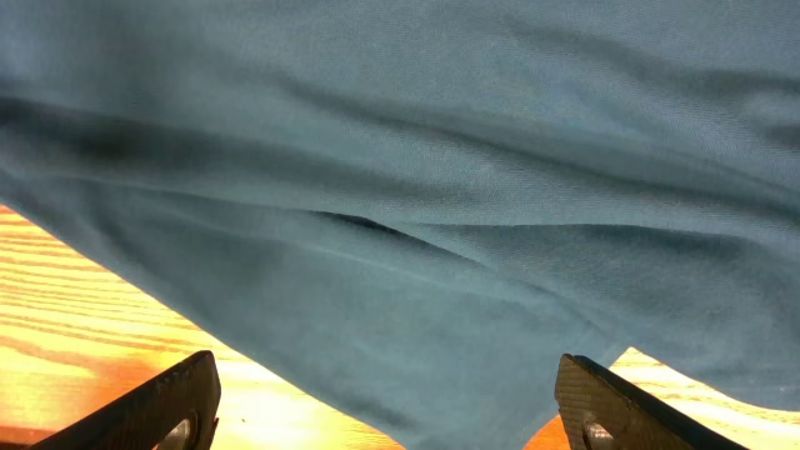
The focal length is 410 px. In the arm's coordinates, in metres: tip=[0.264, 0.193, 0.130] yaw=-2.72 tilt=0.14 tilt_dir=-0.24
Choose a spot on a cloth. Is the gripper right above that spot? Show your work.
Cloth: pixel (438, 191)
Where the gripper would land: (426, 201)
Offset right in the image: about 0.007 m
Offset up in the image: about 0.006 m
Image right, in the arm's axes = (cos(yaw), sin(yaw)) = (cos(-2.72), sin(-2.72)) = (-0.912, -0.409)
Image up, in the arm's axes = (-sin(yaw), cos(yaw)) = (0.409, -0.912)
Move = offset right * image right + offset up * image up = 0.007 * (-0.912, -0.409) + 0.006 * (0.409, -0.912) = (-0.004, -0.008) m
Target = tip + move = (0.264, 0.193) + (-0.004, -0.008) = (0.260, 0.185) m
Length of the move = sqrt((-0.004)^2 + (-0.008)^2) = 0.009 m
Lined up (within 0.02 m)? 0.009 < 0.02, so yes
